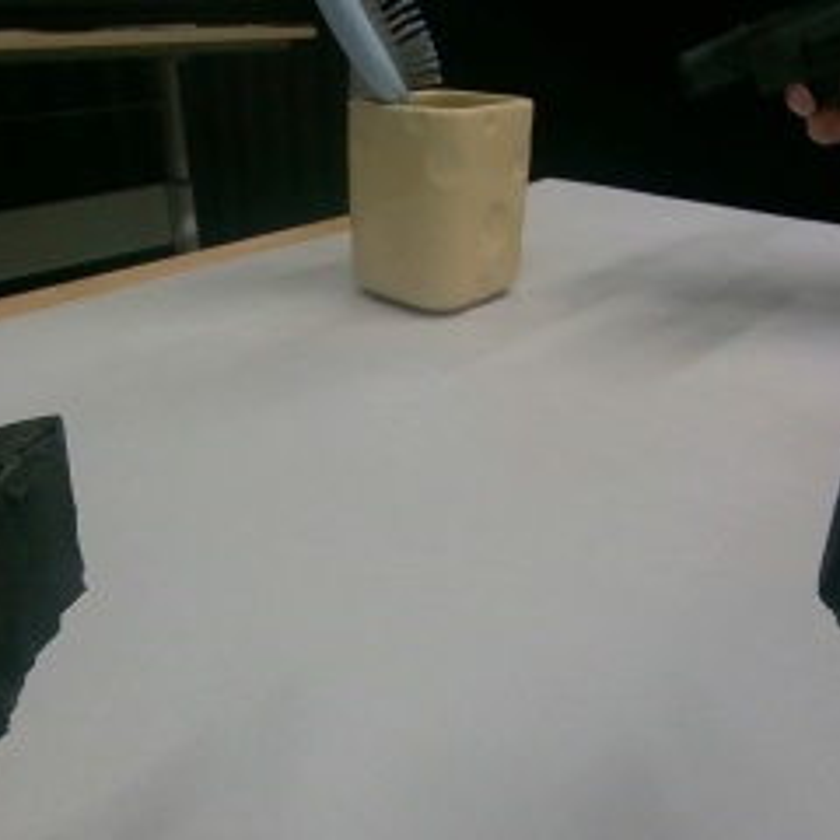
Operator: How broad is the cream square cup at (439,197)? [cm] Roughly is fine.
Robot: Around 10 centimeters, I'd say.
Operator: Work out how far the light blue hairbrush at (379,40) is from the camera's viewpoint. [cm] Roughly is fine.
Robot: It's roughly 40 centimeters from the lens.
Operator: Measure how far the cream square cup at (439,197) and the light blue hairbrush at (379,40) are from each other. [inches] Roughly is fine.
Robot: roughly 3 inches
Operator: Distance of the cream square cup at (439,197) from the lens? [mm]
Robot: Looks like 400 millimeters.
